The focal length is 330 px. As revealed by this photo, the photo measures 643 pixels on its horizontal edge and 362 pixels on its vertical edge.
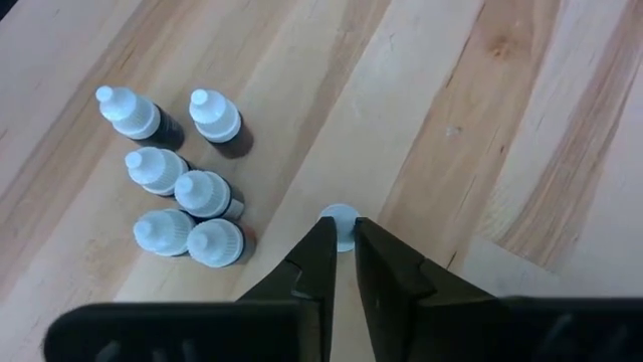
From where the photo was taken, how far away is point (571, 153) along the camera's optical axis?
0.158 metres

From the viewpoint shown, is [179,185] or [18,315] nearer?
[179,185]

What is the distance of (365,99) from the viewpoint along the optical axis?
0.166 metres

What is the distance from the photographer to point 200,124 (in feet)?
0.411

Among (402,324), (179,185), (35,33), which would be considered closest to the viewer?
(402,324)

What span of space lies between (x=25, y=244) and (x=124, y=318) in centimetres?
16.8

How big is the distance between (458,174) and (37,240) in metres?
0.203

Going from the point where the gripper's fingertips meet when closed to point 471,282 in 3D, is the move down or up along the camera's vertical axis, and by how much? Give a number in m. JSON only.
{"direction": "down", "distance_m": 0.027}

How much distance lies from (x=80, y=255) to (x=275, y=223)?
9.2cm

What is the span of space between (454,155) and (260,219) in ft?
0.323

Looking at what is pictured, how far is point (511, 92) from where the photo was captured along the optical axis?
16.6cm

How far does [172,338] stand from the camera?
34 millimetres

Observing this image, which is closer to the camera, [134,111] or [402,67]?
[134,111]

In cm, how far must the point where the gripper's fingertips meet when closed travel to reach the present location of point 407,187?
5.8

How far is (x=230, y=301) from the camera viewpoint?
146 mm

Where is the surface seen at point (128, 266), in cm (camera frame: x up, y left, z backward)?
(-4.0, 8.8, -15.0)

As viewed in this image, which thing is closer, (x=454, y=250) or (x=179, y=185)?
(x=179, y=185)

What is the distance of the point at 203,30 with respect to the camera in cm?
17.7

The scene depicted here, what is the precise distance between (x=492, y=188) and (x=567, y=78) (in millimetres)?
73

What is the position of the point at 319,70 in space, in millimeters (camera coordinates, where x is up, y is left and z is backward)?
(57, 0, -170)

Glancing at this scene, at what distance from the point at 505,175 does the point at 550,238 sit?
3.4cm

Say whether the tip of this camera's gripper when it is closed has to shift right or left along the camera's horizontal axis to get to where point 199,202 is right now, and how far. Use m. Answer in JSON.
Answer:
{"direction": "left", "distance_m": 0.053}

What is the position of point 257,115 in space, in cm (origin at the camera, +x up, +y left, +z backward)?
(3.3, 3.1, -16.5)

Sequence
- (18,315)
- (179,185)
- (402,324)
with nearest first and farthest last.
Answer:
(402,324) < (179,185) < (18,315)

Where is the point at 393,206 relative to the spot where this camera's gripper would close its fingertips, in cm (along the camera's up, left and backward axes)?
(0.6, -2.4, -4.5)

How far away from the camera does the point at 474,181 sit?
6.15 inches

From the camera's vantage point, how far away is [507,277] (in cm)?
14.6
